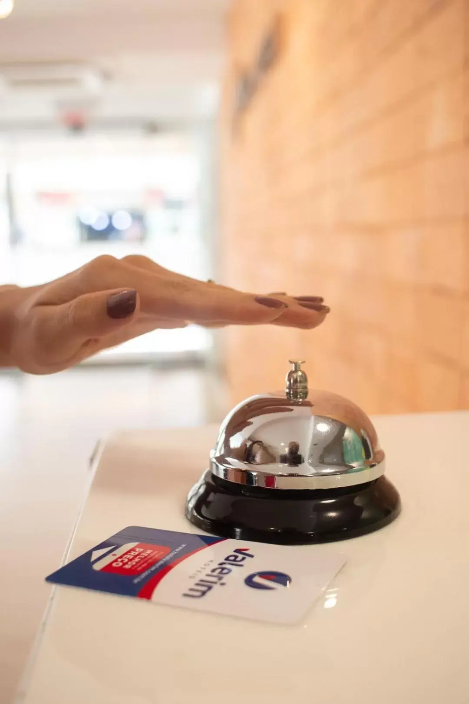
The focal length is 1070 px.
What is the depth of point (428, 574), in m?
0.385
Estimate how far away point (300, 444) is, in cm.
42.6
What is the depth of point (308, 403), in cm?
44.8
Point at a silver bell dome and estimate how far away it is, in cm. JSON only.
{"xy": [297, 440], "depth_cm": 42.7}
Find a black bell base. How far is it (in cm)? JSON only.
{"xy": [291, 510], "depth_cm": 41.3}
